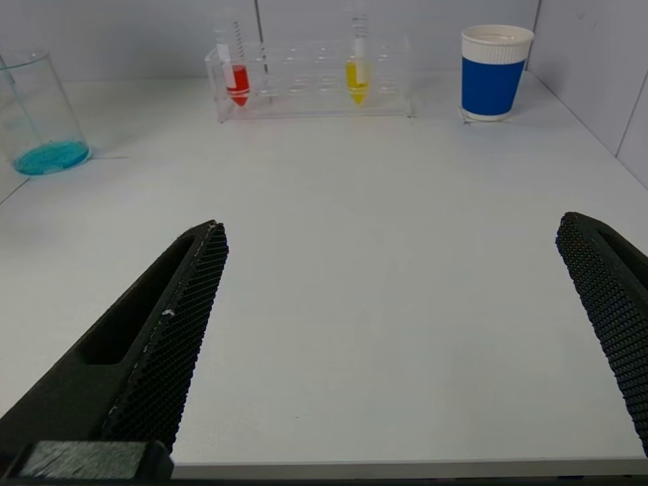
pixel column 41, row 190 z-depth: 44 centimetres
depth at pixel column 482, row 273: 30 centimetres
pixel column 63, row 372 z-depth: 8 centimetres
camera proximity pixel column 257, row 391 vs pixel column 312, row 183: pixel column 257, row 391
